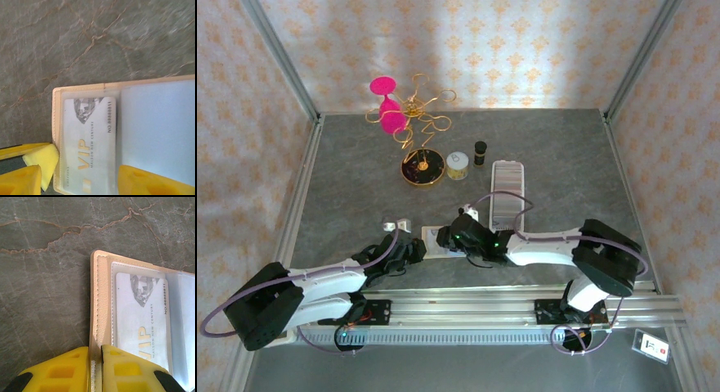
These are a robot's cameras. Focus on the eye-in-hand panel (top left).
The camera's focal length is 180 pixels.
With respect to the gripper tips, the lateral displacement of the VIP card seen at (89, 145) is 8mm to the right.
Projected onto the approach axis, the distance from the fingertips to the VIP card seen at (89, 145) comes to 53mm.
